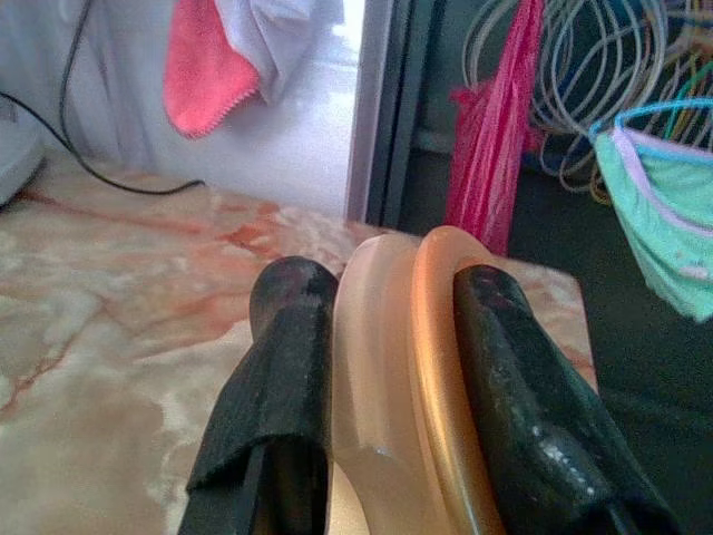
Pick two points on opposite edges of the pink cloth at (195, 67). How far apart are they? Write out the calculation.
Actual span ≈ 11.3 cm
Opposite edges: (170, 27), (225, 115)
Span in the image = √((225 - 170)² + (115 - 27)²) = 104 px
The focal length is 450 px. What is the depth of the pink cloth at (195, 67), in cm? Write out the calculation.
Distance = focal length × actual span / span in the image = 450 × 11.3 / 104 = 48.9 cm
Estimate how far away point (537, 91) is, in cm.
55.1
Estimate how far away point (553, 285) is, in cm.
42.7
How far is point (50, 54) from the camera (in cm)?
56.5
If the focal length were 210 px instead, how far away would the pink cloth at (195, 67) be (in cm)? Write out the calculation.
Distance = focal length × actual span / span in the image = 210 × 11.3 / 104 = 22.8 cm
